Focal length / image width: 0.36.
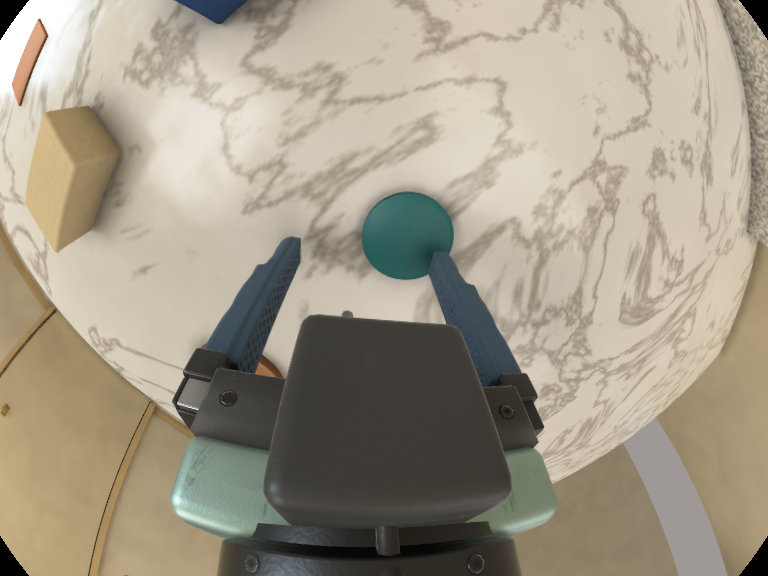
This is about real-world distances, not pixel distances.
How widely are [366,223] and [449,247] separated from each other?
2.22 inches

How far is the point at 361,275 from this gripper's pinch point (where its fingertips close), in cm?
2.8

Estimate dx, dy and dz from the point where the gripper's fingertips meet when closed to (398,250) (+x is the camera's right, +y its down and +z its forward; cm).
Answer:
(2.0, -0.4, 0.7)

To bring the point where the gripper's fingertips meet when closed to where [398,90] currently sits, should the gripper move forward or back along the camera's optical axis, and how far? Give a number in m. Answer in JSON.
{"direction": "back", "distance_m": 0.038}

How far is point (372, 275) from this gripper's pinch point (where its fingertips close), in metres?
0.028

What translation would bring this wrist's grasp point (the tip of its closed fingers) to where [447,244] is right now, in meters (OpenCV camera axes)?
(0.052, -0.009, 0.007)

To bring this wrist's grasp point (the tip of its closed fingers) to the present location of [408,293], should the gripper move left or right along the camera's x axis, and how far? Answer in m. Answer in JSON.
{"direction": "right", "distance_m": 0.029}

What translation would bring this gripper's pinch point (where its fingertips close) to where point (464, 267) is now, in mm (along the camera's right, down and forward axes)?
(69, 5, 27)

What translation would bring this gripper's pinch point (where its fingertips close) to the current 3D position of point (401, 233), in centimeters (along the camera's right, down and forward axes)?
(2.1, -1.4, 0.1)

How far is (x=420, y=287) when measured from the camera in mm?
201

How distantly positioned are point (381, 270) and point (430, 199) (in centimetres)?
5.6

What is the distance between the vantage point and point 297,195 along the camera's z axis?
0.159 meters

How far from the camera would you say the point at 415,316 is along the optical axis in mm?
215

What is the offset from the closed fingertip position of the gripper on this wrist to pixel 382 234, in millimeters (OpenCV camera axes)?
(10, -13, 1)

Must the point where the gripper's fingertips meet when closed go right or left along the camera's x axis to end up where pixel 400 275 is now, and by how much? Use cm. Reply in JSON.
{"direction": "right", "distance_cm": 2.2}

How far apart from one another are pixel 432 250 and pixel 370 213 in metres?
0.046

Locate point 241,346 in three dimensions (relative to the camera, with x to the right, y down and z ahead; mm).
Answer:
(-46, 19, 80)

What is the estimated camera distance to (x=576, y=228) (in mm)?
180

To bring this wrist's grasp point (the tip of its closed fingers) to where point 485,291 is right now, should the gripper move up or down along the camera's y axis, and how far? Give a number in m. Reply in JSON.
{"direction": "down", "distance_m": 0.022}

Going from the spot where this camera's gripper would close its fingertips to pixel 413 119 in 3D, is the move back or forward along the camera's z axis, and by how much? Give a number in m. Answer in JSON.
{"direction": "back", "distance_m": 0.028}
